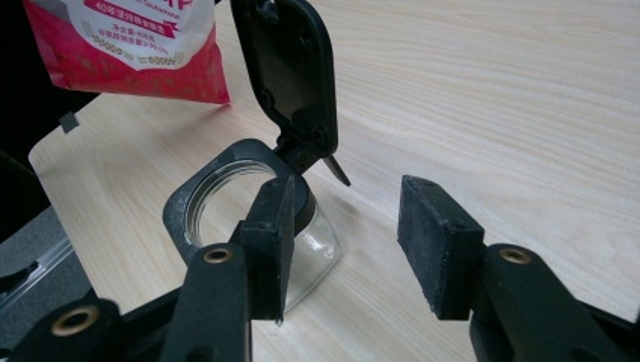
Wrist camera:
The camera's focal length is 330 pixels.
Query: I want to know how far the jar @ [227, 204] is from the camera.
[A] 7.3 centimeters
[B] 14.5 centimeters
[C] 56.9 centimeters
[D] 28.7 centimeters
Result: D
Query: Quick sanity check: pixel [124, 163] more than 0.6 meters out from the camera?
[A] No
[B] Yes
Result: A
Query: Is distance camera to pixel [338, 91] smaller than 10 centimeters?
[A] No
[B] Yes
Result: A
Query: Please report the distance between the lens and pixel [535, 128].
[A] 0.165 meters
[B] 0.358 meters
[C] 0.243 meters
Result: C
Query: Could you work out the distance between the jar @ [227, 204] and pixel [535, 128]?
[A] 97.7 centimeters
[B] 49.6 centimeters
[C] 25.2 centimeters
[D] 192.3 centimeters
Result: C
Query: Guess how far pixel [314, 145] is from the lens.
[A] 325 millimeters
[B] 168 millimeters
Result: B
